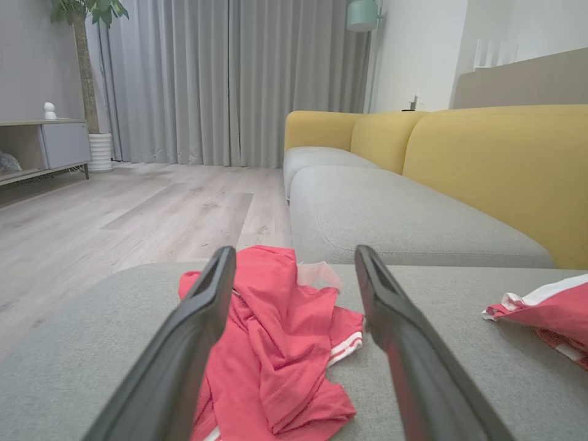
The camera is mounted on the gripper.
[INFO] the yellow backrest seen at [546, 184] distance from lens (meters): 0.757
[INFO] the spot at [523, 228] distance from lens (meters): 0.810
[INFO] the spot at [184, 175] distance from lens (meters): 3.006
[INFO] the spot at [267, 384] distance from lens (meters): 0.203
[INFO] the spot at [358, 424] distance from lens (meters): 0.206
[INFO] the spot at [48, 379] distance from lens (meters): 0.244
